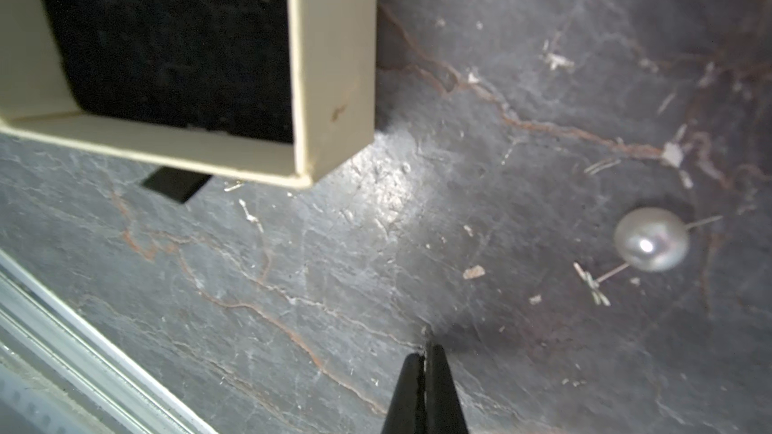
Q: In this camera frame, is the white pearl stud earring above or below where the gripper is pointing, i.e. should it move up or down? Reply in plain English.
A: Up in the wrist-cam view.
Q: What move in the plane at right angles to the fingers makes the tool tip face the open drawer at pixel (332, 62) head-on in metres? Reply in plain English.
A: Just 0.016m to the left and 0.085m up.
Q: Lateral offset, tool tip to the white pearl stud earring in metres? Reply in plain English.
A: Roughly 0.050m to the right.
